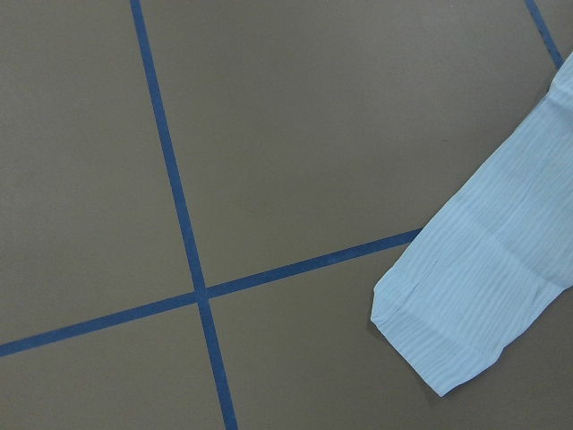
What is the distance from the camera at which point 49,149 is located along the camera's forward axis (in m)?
0.395

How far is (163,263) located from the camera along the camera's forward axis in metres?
0.372

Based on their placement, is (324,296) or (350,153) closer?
(324,296)

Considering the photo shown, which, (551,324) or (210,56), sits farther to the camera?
(210,56)

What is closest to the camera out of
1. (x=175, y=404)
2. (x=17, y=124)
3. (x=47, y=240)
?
(x=175, y=404)

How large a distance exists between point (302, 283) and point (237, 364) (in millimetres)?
88

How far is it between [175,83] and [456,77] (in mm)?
280

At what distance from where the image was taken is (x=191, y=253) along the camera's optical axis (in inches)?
14.74

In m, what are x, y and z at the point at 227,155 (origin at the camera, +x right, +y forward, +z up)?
(-0.056, 0.396, 0.059)

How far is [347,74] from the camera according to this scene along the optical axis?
41.6cm

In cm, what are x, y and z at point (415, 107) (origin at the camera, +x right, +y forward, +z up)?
(12.6, 40.9, 10.8)

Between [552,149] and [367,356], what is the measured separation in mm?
265

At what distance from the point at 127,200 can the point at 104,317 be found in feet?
0.348

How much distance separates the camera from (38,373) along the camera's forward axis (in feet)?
1.150

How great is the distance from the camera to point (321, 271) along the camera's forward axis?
1.222ft

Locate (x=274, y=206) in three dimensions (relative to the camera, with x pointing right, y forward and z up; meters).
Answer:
(-0.012, 0.385, 0.010)

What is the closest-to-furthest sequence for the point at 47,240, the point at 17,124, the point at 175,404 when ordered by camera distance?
1. the point at 175,404
2. the point at 47,240
3. the point at 17,124

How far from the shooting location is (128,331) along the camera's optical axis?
0.359 m

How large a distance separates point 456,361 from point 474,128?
218 mm

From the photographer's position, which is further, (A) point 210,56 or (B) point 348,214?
(A) point 210,56

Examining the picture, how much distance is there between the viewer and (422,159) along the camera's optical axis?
0.397 metres

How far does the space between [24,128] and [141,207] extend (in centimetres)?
14.2

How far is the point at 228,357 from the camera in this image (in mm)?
355
